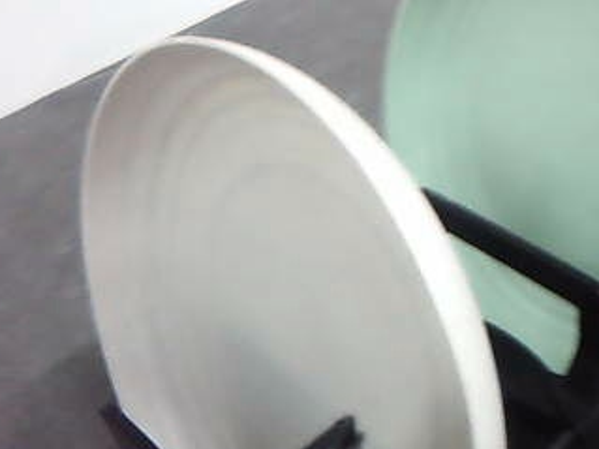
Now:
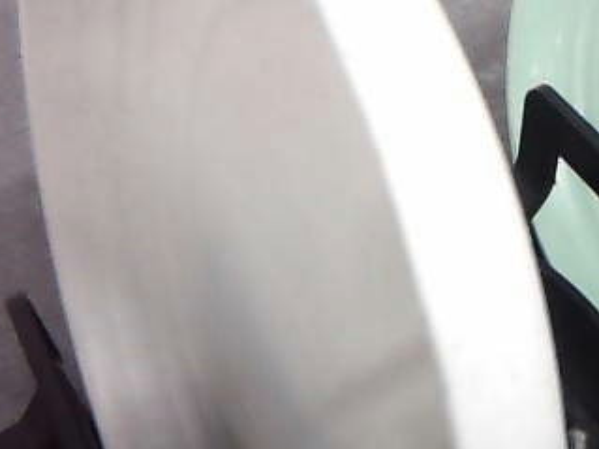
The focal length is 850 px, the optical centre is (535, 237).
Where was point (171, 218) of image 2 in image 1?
[195, 332]
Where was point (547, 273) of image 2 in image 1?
hidden
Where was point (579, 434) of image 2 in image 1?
on the gripper
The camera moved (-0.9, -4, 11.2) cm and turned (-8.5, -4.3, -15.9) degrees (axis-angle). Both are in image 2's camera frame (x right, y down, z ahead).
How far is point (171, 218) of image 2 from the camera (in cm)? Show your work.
Same point in image 1: (195, 332)
Lens distortion: small
Without the rotation = (195, 332) rotated by (8.5, 4.3, 15.9) degrees = (270, 121)
Disparity in x = 270 - 171 = 99 px
Pixels from centre = 270 - 535 = -265 px
Depth = (focal length · move right - pixels from centre · move ahead) / disparity = (850 · (-0.9) - (-265) · 11.2) / 99 = (-765 - (-2968)) / 99 = 2203 / 99 = 22.3 cm
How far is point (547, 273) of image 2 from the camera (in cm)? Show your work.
Same point in image 1: hidden, so can't triangulate
Estimated depth ≈ 27.7 cm
